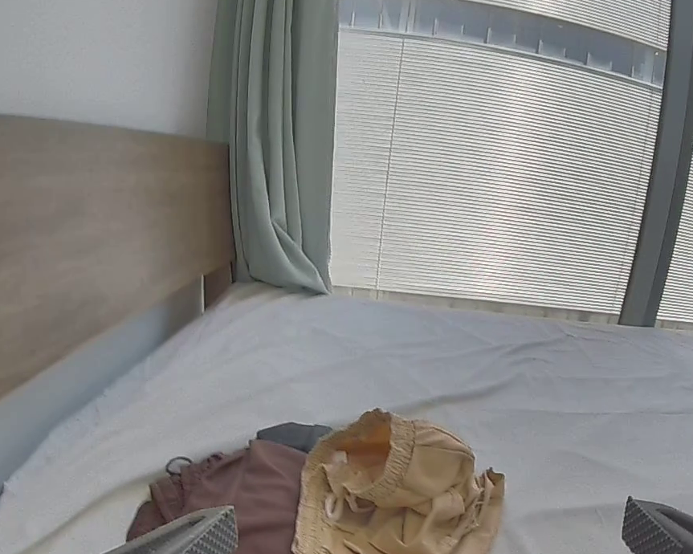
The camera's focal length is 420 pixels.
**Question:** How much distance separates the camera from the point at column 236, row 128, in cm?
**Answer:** Roughly 128.1 centimeters from the viewpoint.

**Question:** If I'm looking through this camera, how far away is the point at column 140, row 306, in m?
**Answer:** The depth is 0.901 meters.

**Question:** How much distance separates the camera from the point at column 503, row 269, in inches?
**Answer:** It's roughly 59.0 inches from the lens.

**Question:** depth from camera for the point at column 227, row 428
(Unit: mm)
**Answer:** That's 658 millimeters.

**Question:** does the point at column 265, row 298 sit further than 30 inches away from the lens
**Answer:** yes

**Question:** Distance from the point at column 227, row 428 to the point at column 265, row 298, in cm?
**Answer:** 69.4 centimeters or so.

